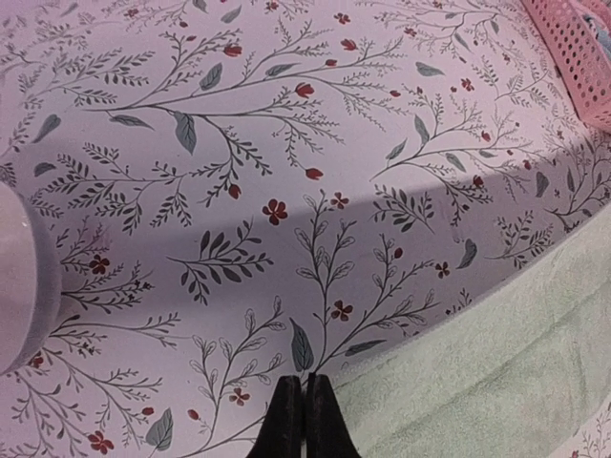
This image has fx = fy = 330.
1. What distance separates pixel (399, 167) from the camera?
[1] 34.3 cm [2] 24.0 cm
2
2. At what distance from the camera does pixel (52, 354) appear?
[1] 4.1 cm [2] 16.8 cm [3] 2.0 cm [4] 8.3 cm
2
3. How much distance separates the camera from pixel (137, 251)?
[1] 9.5 cm [2] 40.8 cm [3] 4.6 cm [4] 19.7 cm
4
4. Distance of pixel (214, 116) from the lens?
[1] 10.6 cm [2] 22.9 cm
2
